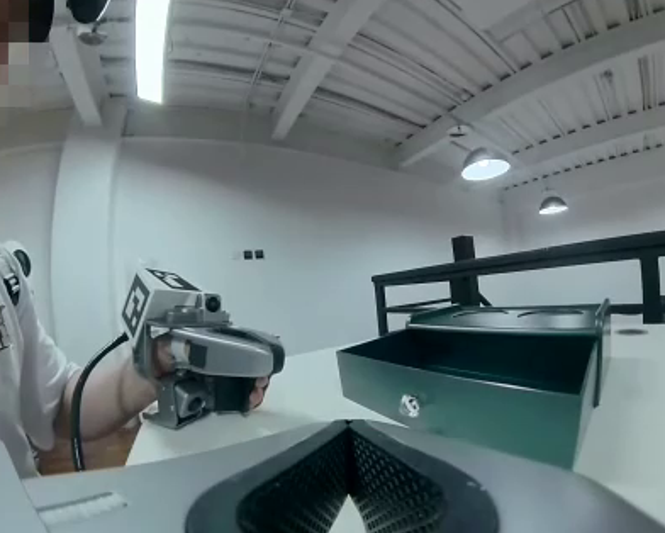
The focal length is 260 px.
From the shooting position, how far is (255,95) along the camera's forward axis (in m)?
2.492

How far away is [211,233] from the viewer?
2549mm

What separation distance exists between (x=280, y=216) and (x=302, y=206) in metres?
0.299

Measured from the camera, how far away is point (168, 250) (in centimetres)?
235.7

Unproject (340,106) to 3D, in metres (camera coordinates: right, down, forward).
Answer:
(0.071, -1.873, 2.787)

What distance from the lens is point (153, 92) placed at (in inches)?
60.47

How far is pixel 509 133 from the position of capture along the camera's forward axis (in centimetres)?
306.8

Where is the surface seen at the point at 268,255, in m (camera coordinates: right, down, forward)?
(-0.692, -0.126, 2.770)

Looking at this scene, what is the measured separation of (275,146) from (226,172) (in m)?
0.669

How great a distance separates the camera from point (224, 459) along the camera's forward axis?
0.063 m

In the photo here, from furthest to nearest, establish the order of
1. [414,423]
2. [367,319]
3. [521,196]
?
[521,196]
[367,319]
[414,423]

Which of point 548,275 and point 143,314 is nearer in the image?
point 143,314

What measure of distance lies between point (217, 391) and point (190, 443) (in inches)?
2.35

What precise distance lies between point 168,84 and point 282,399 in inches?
120.04

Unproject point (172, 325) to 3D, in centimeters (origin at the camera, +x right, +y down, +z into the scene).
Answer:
(-15.4, 5.3, 22.1)

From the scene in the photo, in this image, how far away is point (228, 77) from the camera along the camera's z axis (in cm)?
212.3

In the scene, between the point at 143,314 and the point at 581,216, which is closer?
the point at 143,314

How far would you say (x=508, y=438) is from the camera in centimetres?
12.1

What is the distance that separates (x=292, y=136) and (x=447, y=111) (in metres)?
1.950

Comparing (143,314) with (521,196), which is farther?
(521,196)

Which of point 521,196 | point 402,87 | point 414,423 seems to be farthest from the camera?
point 521,196

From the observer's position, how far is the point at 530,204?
168.11 inches

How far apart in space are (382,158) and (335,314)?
2.333 metres
